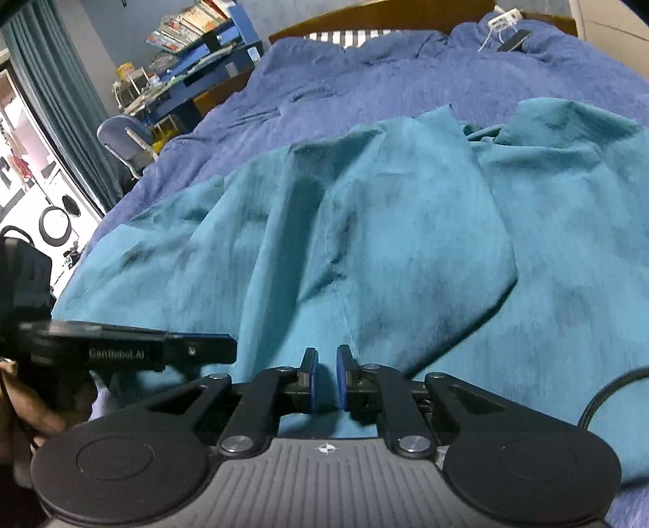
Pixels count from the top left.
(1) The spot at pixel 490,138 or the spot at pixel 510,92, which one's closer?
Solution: spot at pixel 490,138
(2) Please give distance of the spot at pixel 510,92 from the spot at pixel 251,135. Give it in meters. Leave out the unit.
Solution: 0.658
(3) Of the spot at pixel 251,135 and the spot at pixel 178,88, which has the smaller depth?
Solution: spot at pixel 251,135
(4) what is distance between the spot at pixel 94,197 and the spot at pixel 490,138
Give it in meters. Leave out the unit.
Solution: 2.704
